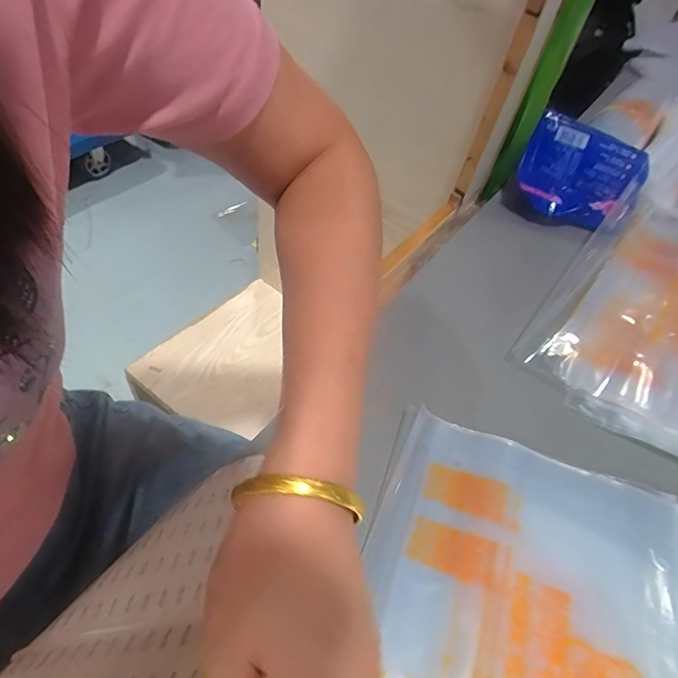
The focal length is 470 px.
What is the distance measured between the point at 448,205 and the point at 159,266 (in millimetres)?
1267

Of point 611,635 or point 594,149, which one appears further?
point 594,149

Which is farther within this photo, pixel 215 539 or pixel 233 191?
pixel 233 191

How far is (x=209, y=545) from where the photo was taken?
25.7 cm

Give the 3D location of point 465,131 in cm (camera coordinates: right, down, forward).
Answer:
(13.7, -22.5, 51.0)

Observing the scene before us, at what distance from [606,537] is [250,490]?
241mm

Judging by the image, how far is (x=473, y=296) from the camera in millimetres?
606

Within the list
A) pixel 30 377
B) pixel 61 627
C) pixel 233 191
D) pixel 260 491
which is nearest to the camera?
pixel 260 491

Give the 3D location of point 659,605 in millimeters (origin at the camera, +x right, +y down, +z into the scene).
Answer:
(188, 156, 275)

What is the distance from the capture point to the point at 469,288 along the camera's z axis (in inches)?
23.74

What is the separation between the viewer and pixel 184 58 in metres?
0.216

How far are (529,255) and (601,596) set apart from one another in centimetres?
35.7

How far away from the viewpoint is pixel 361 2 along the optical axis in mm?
521

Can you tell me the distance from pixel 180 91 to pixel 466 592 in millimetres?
308

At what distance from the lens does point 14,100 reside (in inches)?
6.60

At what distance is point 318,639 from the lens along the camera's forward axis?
160 mm

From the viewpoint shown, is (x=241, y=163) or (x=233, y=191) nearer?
(x=241, y=163)

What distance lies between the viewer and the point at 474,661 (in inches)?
9.89

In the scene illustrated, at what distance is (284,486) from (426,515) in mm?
153

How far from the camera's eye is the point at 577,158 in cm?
50.4

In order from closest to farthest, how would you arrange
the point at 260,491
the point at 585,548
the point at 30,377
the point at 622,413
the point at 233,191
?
1. the point at 260,491
2. the point at 30,377
3. the point at 585,548
4. the point at 622,413
5. the point at 233,191

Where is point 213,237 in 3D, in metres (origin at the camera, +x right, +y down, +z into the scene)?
(-0.403, -0.326, 1.511)

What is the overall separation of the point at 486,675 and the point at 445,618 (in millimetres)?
31
